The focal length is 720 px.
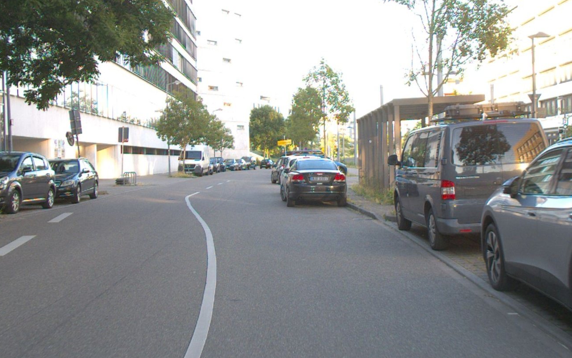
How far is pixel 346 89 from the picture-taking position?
1723 inches

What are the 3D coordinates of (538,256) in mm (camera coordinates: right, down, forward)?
(2362, 689, 6667)

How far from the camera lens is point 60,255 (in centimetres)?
1109

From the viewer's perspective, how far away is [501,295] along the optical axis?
7.78 metres

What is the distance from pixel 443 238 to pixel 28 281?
6059 mm

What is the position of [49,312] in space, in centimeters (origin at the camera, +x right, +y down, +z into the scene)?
(-230, 124, 707)

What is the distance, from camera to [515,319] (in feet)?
22.1

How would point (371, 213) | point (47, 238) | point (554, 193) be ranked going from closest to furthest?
point (554, 193), point (47, 238), point (371, 213)

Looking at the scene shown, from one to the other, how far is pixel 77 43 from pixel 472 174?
10.2 m

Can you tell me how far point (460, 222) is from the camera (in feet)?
34.7

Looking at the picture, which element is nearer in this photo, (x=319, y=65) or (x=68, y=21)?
(x=68, y=21)

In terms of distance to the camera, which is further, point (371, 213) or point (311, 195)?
point (311, 195)

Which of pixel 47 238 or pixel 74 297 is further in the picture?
pixel 47 238

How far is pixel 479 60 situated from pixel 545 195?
1065cm

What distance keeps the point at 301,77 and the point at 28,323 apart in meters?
38.8

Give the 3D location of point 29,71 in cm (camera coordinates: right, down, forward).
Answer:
(-740, -296, 2065)

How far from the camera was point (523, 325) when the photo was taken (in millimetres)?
6467

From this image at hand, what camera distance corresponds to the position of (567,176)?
246 inches

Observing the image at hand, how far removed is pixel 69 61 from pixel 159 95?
1973 inches

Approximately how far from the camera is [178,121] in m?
55.2

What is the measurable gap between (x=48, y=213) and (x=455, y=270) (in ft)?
45.0

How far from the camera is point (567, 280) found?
19.5 feet

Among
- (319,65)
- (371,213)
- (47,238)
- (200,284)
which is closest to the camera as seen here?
(200,284)
